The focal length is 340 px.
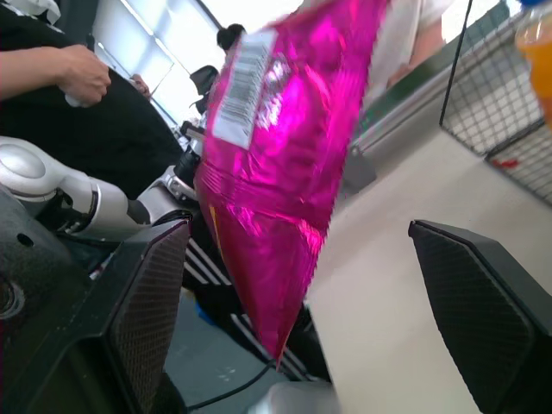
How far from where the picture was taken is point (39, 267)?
0.780 ft

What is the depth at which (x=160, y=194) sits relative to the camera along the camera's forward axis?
16.99 inches

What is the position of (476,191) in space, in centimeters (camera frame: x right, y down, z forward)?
(22.2, -1.5, 36.9)

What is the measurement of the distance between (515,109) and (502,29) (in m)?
0.124

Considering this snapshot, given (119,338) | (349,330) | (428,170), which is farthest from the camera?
(428,170)

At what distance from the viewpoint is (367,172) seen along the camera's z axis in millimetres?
515

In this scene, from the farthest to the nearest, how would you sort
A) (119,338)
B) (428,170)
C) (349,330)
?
(428,170) → (349,330) → (119,338)

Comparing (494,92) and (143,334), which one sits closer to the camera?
(143,334)

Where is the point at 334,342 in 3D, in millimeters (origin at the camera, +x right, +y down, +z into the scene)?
(62, 140, 345)

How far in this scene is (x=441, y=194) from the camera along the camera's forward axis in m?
0.402

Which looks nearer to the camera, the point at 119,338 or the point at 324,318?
the point at 119,338

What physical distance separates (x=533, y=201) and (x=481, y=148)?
12.2 centimetres

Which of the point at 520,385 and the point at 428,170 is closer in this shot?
the point at 520,385

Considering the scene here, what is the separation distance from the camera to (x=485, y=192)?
0.360 m

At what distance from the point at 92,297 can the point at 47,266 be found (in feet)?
0.740

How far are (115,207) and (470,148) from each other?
0.433m

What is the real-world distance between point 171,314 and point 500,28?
57.7 centimetres

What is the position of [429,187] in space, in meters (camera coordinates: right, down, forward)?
(0.195, -0.022, 0.423)

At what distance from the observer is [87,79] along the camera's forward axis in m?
0.708

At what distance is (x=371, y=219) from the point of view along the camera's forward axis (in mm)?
456

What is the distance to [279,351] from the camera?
4.78 inches

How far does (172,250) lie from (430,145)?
0.488 metres

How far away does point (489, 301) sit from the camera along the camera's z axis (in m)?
0.068
